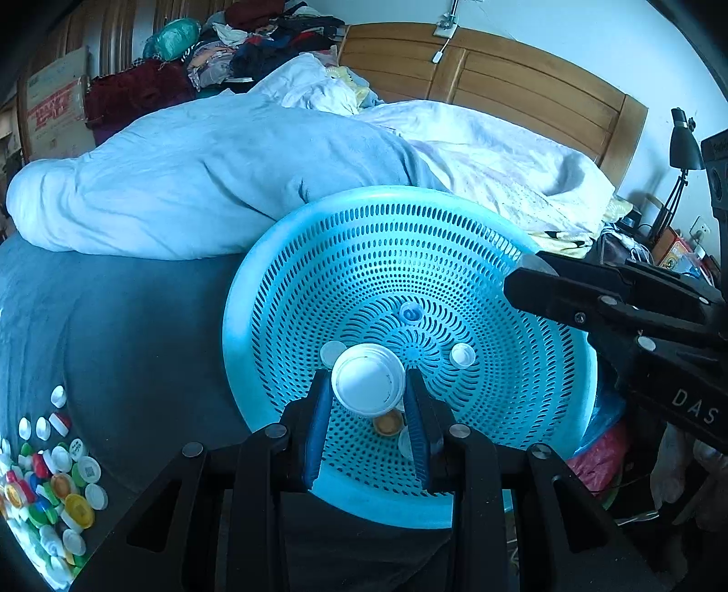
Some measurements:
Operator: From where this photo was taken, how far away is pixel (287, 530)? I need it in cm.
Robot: approximately 18.8 cm
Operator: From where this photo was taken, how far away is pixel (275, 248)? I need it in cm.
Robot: approximately 26.2 cm
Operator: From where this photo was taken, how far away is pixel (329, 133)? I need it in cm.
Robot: approximately 47.5 cm
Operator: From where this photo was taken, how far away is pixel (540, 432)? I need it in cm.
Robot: approximately 20.3 cm
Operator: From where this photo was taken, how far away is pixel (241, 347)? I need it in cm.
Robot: approximately 19.8 cm
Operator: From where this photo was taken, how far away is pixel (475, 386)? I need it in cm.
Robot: approximately 30.6 cm
